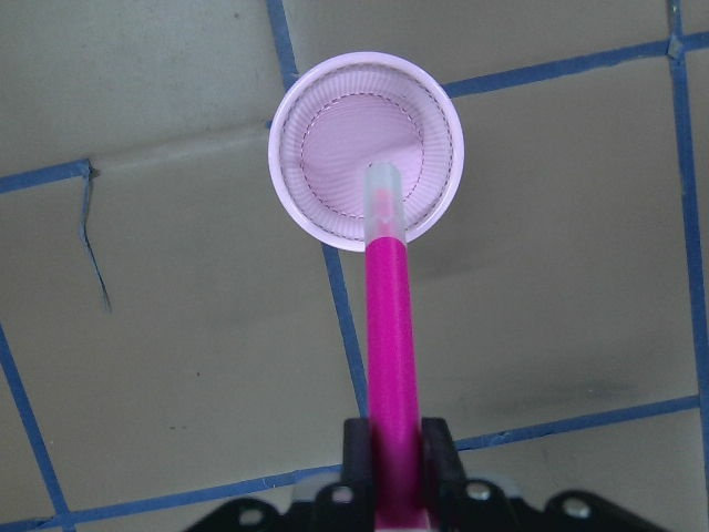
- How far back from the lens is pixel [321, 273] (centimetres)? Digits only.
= 34.8
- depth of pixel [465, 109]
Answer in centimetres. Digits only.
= 32.6
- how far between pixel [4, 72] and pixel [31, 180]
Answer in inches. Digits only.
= 2.7
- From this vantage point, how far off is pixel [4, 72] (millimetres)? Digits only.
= 322
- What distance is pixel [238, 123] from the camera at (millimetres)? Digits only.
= 328
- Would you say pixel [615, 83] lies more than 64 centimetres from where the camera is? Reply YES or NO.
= NO.
